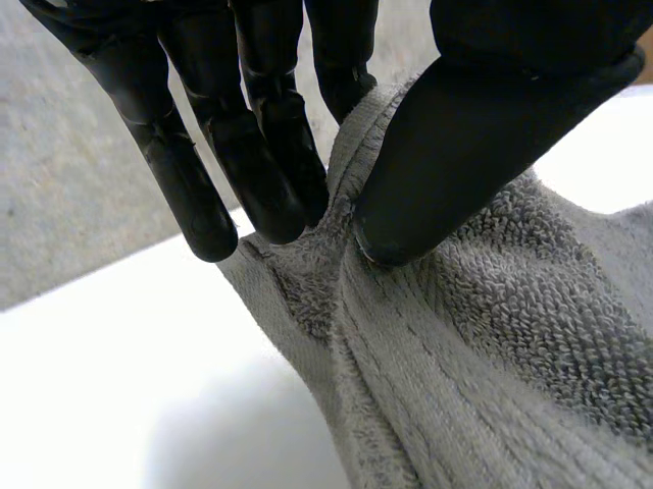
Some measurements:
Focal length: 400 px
Operator: Could you estimate how far point (159, 268) is from the camera? Roughly is fine. Don't use digits.
Robot: forty-seven centimetres
Operator: From the camera, how far is point (171, 235)? Roughly is fine. Don't use digits.
Robot: fifty-five centimetres
Operator: How far does the camera sit from point (65, 160)? Roughly is fine. Don't use digits.
Robot: forty-seven centimetres
Operator: How far away does point (221, 309) sit from the point where this was shot? Roughly is fine. Don't use digits.
Robot: thirty-seven centimetres
Operator: Distance, point (159, 268) to point (71, 281)? Roughly is fine. Don't use digits.
Robot: thirteen centimetres
